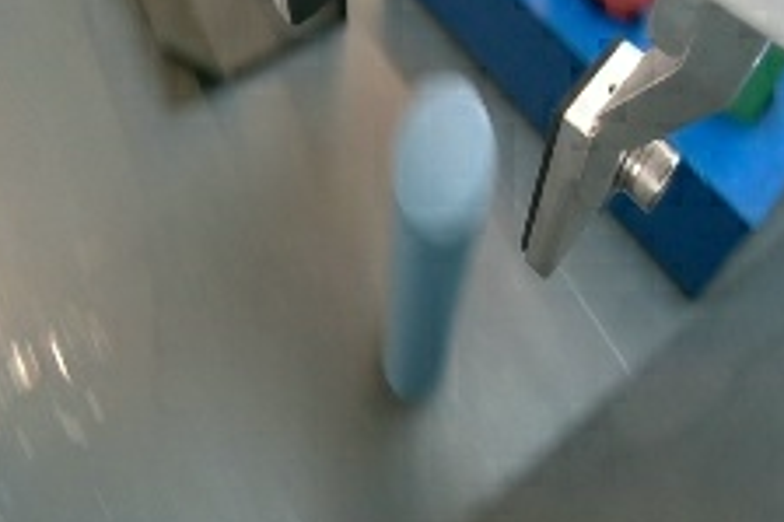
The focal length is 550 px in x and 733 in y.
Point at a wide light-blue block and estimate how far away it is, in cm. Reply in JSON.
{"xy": [446, 162], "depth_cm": 15.6}
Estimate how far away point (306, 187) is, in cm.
27.3
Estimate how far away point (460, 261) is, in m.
0.159
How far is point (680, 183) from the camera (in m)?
0.232
